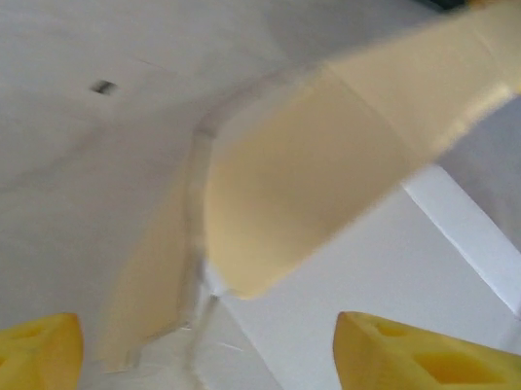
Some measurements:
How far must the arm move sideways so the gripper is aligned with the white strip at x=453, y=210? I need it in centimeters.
right 20.9 cm

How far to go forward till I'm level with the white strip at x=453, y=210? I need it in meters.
0.210 m

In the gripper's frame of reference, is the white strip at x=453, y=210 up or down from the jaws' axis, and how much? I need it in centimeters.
down 8.3 cm

